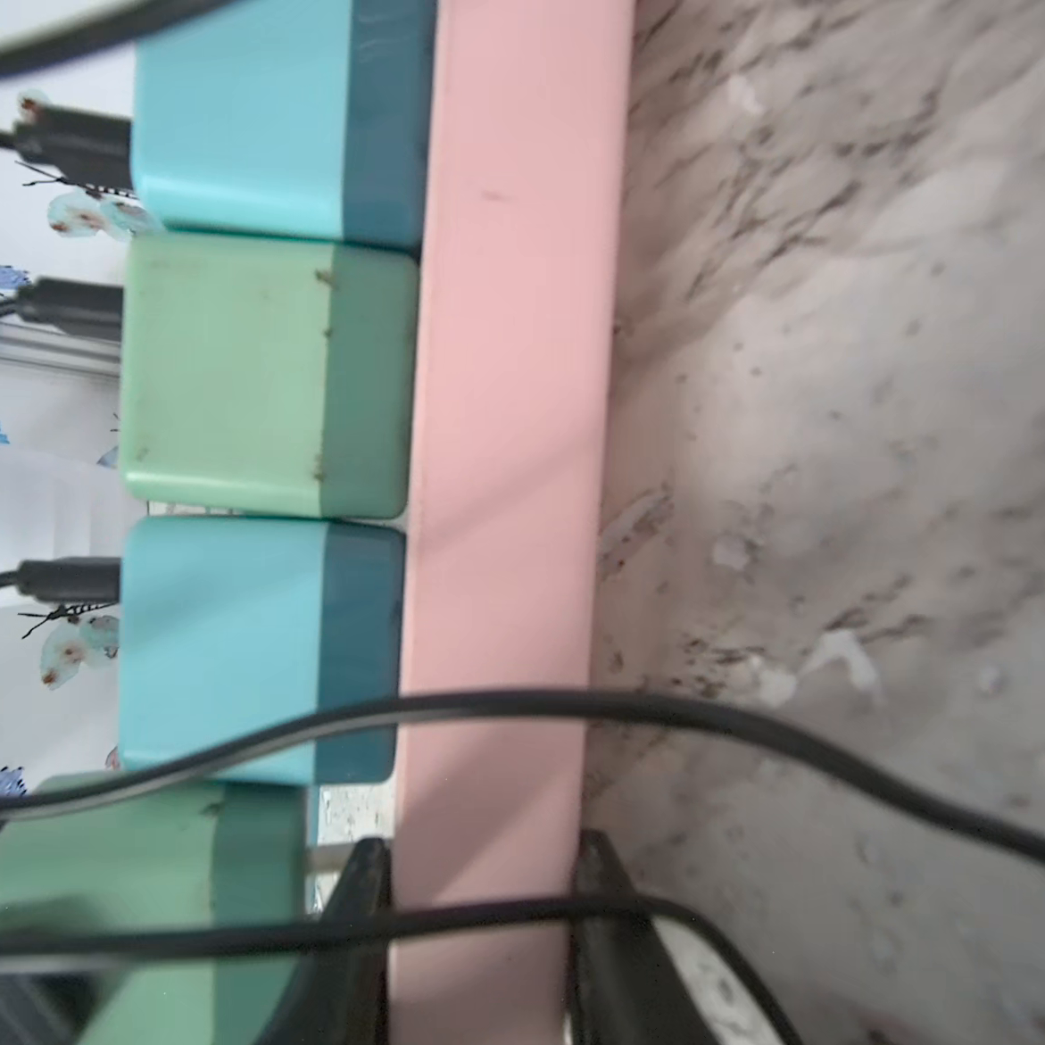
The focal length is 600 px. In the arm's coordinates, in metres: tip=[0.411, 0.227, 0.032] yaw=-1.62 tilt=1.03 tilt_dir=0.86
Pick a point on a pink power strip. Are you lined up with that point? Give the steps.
Pink power strip: at (511, 417)
Going straight down, the gripper lands at: (468, 873)
Gap right in the picture ≈ 0.022 m
Gap up in the picture ≈ 0.062 m
Picture right, in the arm's axes = (cos(yaw), sin(yaw)) = (cos(-1.62), sin(-1.62)) = (-0.049, -0.999)
Picture up, in the arm's axes = (-sin(yaw), cos(yaw)) = (0.999, -0.049)
Move = gap right · picture right + gap up · picture up = 0.022 · (-0.049, -0.999) + 0.062 · (0.999, -0.049) = (0.061, -0.025) m
Target = tip + move = (0.411, 0.227) + (0.061, -0.025) = (0.472, 0.202) m
Length of the move = √(0.061² + (-0.025)²) = 0.066 m
Lined up (within 0.02 m)? 0.066 ≥ 0.02, so no
